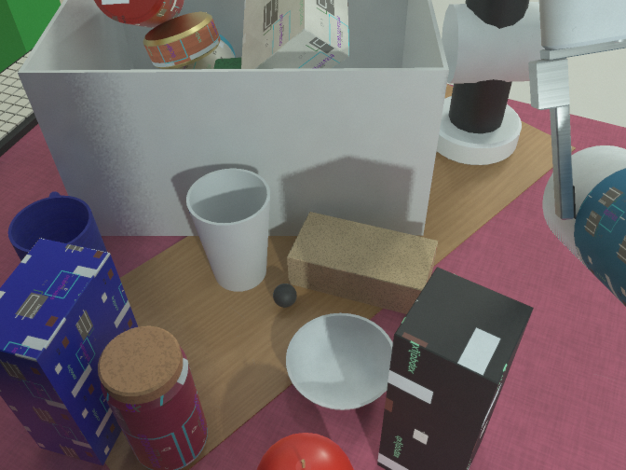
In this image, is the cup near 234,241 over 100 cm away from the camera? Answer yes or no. no
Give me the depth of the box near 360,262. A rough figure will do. 64 cm
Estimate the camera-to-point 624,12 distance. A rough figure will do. 37 cm
